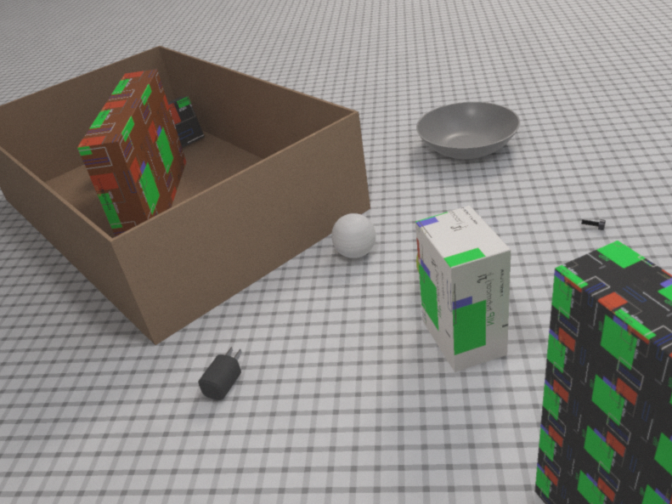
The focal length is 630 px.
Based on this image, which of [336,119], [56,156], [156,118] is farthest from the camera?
[56,156]

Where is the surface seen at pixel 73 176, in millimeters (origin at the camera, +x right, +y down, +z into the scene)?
(-522, -150, 1256)

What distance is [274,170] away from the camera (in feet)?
2.807

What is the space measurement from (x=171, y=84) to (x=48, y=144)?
28.2cm

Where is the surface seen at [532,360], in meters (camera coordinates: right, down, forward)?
(0.225, 0.125, 0.724)

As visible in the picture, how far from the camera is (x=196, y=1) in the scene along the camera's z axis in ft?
7.342

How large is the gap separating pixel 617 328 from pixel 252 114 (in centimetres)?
87.4

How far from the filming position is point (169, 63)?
4.283 ft

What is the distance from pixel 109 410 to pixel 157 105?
56.5 cm

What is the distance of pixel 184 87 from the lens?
4.294 ft

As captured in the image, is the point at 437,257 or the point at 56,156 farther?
the point at 56,156

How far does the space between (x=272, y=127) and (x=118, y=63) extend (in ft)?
1.260

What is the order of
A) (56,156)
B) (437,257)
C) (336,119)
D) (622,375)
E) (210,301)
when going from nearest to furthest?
(622,375), (437,257), (210,301), (336,119), (56,156)

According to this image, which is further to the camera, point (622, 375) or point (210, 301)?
point (210, 301)

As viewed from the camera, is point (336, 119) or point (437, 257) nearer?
point (437, 257)

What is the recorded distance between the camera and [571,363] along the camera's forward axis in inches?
18.05

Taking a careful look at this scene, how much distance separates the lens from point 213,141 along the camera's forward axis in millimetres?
1295

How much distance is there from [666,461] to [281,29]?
1.684 metres

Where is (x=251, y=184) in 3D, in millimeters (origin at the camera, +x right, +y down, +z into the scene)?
(-113, -90, 837)

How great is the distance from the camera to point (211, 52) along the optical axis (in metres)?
1.763

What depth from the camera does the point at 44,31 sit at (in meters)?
2.187

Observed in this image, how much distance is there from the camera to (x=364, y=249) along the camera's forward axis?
2.924ft

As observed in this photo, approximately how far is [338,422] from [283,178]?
34.8cm
